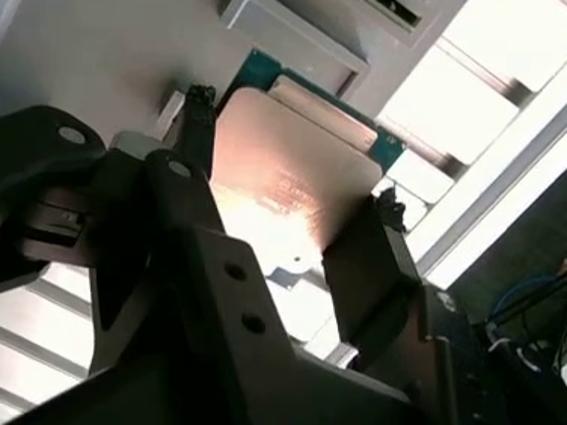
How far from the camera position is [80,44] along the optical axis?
0.749 feet

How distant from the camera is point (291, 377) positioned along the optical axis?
0.074 meters

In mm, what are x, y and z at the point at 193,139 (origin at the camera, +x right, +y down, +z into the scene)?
(-19, -15, 125)

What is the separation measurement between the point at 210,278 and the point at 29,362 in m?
0.270

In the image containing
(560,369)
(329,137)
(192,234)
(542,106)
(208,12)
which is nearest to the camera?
(192,234)

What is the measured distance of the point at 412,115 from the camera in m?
0.256

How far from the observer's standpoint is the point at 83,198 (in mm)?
101

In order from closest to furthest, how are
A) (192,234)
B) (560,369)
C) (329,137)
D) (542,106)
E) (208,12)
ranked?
(192,234) < (329,137) < (208,12) < (542,106) < (560,369)

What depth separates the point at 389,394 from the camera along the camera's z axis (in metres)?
0.091

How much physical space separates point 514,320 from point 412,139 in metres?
1.165

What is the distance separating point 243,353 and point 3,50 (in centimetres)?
20.4

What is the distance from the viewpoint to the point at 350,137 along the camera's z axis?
0.143 meters

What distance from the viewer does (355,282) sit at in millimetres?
141

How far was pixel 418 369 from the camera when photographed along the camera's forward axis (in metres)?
0.100

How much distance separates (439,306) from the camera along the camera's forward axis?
116 mm

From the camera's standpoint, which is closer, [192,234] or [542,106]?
[192,234]

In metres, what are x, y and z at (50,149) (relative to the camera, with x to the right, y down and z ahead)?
(-0.039, -0.010, 0.097)

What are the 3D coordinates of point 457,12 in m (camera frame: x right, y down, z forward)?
(0.065, -0.075, 0.231)

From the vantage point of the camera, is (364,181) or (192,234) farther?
(364,181)

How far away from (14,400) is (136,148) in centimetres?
26.5

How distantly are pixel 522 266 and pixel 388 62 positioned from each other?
1.210 m

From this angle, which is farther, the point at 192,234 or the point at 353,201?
the point at 353,201
